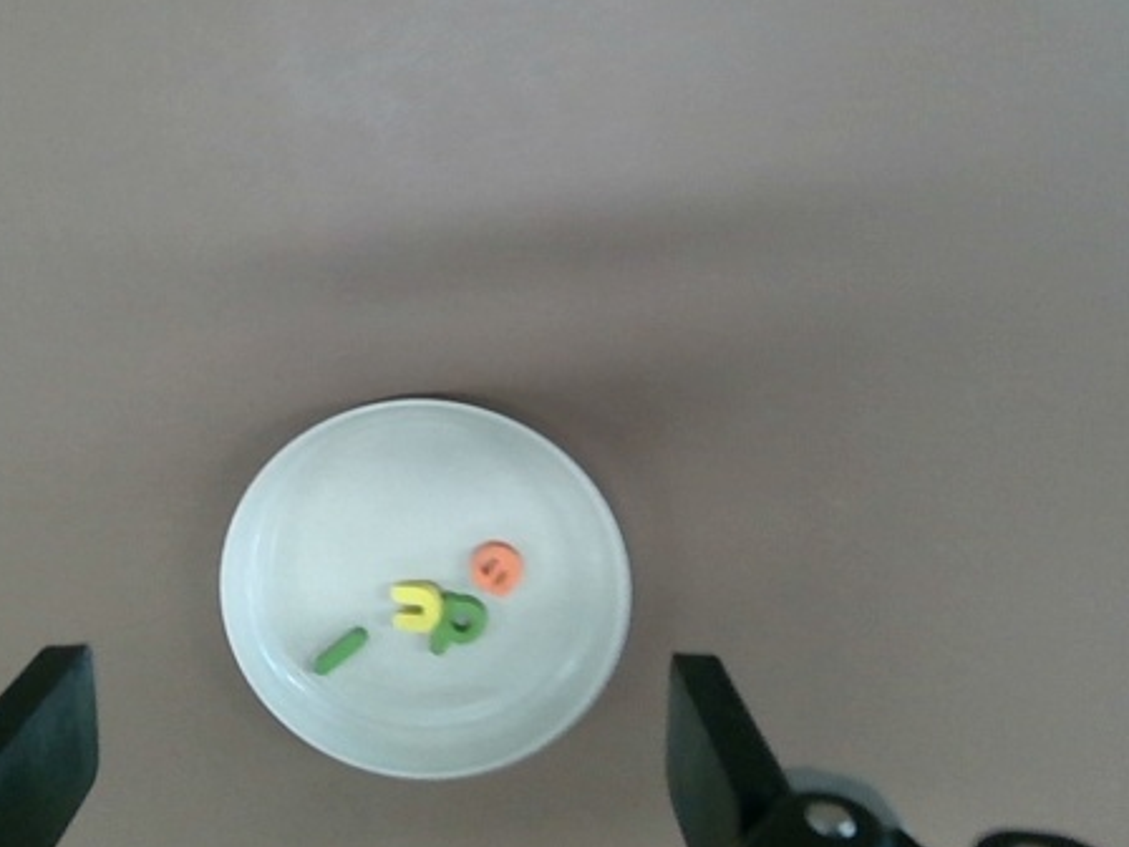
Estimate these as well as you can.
What would you say the width of the plate is? (in cm) Number only.

19.9

